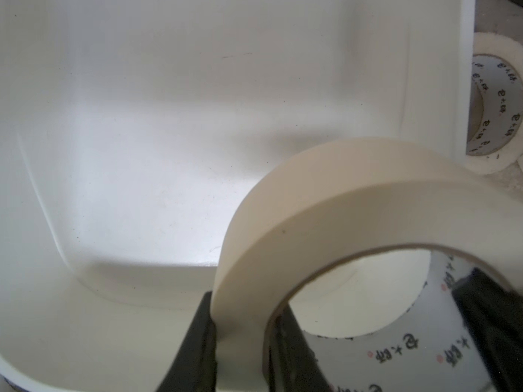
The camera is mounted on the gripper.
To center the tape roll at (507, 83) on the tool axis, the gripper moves 23.6 cm to the right and 4.7 cm up.
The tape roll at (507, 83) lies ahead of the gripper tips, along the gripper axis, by 16.8 cm.
